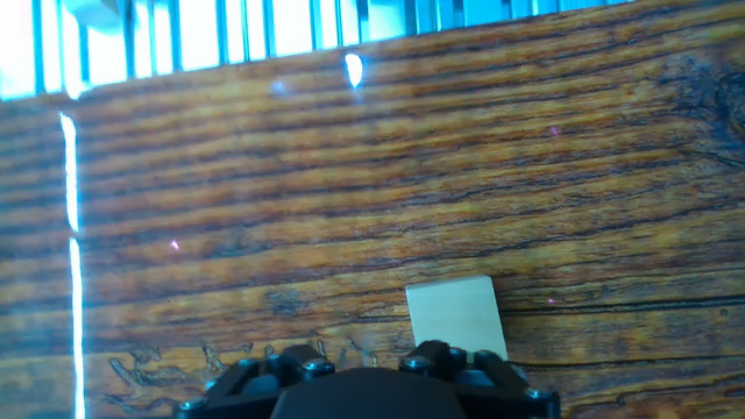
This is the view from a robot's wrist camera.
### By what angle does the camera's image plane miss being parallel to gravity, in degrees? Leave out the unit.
85

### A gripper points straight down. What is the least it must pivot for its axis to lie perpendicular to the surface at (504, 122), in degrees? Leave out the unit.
0

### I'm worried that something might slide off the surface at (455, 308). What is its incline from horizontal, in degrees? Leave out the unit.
6

